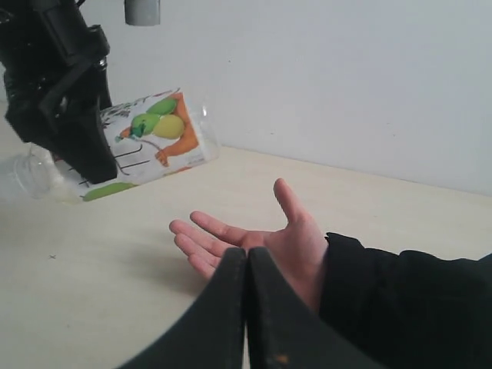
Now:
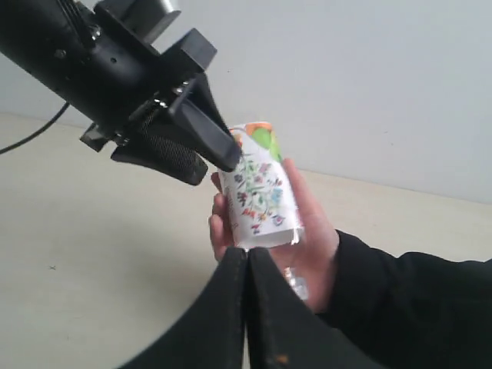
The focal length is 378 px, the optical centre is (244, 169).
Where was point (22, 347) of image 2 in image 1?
[23, 336]
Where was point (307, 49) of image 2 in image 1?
[304, 41]
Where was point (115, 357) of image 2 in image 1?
[115, 345]
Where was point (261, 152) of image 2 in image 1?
moved
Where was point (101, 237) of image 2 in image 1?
[99, 228]
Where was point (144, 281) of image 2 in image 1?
[142, 271]
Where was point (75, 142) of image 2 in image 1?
hidden
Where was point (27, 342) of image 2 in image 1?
[27, 330]
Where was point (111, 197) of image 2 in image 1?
hidden
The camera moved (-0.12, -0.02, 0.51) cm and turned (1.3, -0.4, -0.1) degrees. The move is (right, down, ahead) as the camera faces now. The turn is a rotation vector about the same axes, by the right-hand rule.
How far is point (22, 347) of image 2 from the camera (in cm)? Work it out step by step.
Same point in image 1: (23, 336)
Lens distortion: small
Without the rotation = (23, 336) rotated by (-1.3, 0.4, 0.1) degrees = (24, 345)
Disparity in x = 24 - 22 = 2 px, too small to triangulate
Estimated depth ~ 34.2 cm
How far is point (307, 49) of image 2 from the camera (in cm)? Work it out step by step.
Same point in image 1: (304, 41)
Lens distortion: small
Without the rotation = (304, 41) rotated by (-1.3, 0.4, 0.1) degrees = (306, 50)
Disparity in x = 306 - 307 = -1 px, too small to triangulate
Estimated depth ~ 61.8 cm
